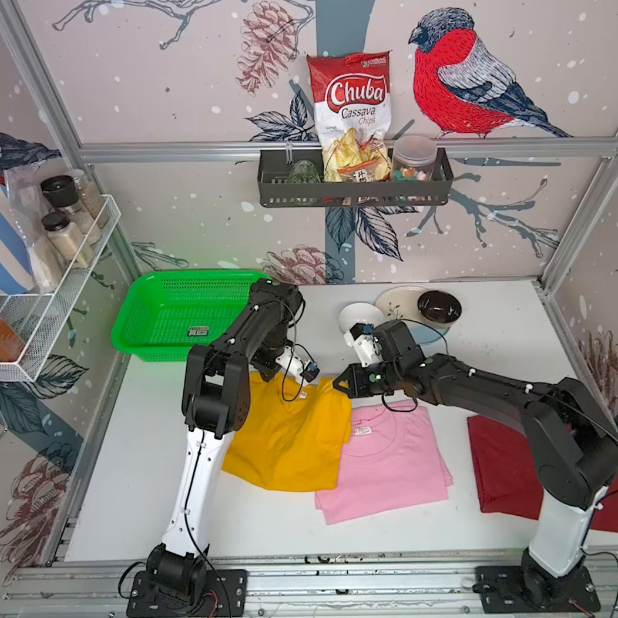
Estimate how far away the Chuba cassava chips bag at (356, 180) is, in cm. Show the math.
Actual size ≈ 14.6 cm
Edge pixels: (323, 182), (389, 177)
Size in pixels = sqrt((389 - 323)^2 + (182 - 177)^2) = 66 px
Focal length ≈ 430 px
Distance = focal length * actual size / size in pixels = 430 * 14.6 / 66 = 95.1 cm
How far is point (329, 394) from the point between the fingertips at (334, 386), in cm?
2.1
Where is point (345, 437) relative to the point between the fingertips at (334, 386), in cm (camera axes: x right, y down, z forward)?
2.3, 10.6, -1.6
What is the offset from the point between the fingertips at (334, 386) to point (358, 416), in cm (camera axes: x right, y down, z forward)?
5.6, 7.9, 6.0
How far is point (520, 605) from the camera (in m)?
0.726
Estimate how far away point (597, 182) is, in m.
1.011
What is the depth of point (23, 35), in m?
0.761
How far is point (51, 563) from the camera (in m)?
0.810
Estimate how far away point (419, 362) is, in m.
0.754
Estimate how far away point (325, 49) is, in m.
0.838
